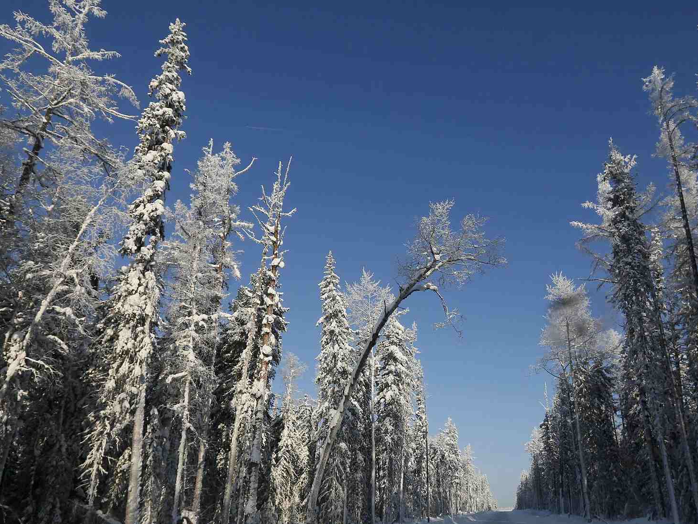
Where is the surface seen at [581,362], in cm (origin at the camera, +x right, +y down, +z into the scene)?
(1876, 807, 3442)

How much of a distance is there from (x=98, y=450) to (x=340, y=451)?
1613 centimetres

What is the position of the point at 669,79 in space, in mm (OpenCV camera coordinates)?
(15451, -8767, 20276)

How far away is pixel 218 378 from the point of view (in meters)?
23.9

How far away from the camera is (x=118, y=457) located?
18.3 m

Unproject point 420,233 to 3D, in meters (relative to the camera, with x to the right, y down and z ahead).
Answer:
(1.48, -0.59, 8.94)

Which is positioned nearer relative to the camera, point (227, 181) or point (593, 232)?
point (227, 181)

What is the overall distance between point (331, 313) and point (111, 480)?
15590mm

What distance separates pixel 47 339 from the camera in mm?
15250

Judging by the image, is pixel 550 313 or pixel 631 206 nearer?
pixel 631 206

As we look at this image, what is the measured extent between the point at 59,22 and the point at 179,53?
3.73 metres

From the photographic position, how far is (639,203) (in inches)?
926

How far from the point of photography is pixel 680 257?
67.6 feet

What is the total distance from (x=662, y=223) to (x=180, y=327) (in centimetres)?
2363

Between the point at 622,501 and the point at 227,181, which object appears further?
the point at 622,501

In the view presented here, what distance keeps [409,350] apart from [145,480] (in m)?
27.7

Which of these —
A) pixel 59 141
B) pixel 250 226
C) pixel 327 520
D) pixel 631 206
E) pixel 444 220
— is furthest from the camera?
pixel 327 520

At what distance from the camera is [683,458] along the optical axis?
24731mm

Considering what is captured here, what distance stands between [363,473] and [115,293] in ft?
96.9

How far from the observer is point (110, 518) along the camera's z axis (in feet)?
49.1

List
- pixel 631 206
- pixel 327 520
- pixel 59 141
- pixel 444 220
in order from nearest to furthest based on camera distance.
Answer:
pixel 444 220, pixel 59 141, pixel 631 206, pixel 327 520

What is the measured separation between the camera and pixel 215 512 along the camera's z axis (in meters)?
24.4

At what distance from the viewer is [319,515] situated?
2950 cm
